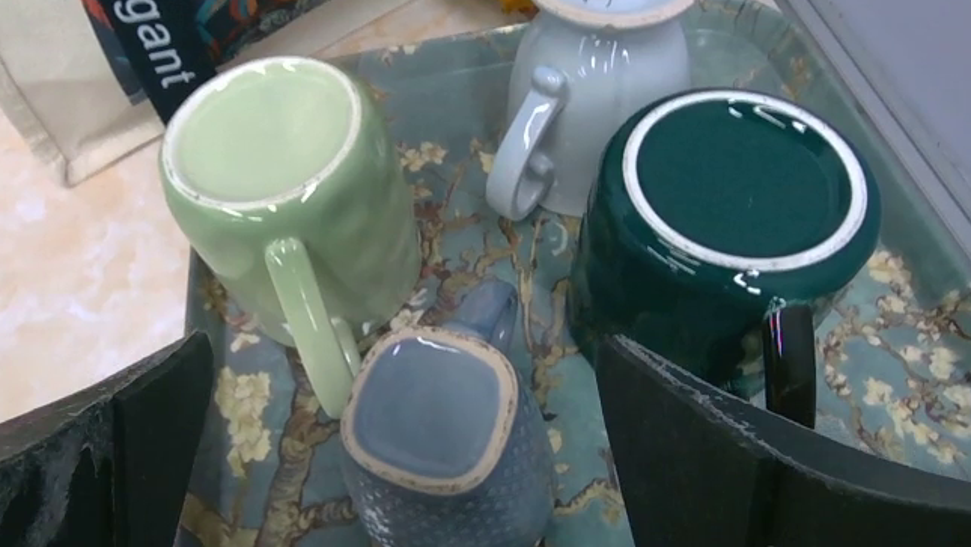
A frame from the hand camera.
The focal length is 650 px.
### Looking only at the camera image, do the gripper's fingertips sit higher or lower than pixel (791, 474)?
Higher.

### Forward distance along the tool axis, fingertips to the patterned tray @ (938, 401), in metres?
0.033 m.

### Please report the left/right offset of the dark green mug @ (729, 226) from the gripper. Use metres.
0.093 m to the right.

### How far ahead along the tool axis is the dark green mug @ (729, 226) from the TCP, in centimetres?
4.8 cm.

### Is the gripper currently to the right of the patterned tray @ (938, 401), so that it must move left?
Nope.

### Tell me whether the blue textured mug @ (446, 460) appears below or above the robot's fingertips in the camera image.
Below.

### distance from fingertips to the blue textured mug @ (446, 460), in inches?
1.2 in.

